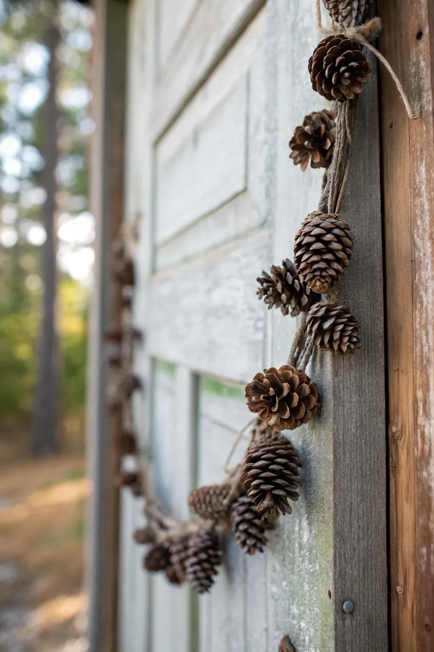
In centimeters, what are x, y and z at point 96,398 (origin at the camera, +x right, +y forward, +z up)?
(-41, 147, -25)

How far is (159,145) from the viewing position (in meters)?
1.06

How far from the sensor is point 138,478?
105 centimetres

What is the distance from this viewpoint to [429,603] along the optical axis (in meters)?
0.36

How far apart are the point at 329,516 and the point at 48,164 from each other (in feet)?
20.5

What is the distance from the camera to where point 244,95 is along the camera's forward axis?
60 centimetres

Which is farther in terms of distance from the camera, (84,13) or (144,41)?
(84,13)

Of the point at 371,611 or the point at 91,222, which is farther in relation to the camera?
the point at 91,222

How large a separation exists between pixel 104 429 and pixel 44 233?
460 cm

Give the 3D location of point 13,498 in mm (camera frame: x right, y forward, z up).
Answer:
(-1821, 3875, -1544)

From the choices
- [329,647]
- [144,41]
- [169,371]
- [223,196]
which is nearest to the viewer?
[329,647]

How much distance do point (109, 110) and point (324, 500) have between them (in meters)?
1.44

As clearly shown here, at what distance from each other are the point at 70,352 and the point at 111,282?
5902 mm

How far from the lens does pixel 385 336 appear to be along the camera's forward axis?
1.35 feet

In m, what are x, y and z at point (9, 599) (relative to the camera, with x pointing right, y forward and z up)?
(-1.12, 2.33, -1.47)

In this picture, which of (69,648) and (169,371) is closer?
(169,371)

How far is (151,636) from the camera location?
1.03 meters

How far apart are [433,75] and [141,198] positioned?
936 millimetres

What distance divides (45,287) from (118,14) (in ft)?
14.4

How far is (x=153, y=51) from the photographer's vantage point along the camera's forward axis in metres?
1.11

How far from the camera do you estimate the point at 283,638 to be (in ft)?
1.46

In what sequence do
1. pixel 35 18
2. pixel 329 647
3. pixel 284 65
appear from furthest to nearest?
pixel 35 18 > pixel 284 65 > pixel 329 647

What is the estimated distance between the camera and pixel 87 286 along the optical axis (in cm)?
738
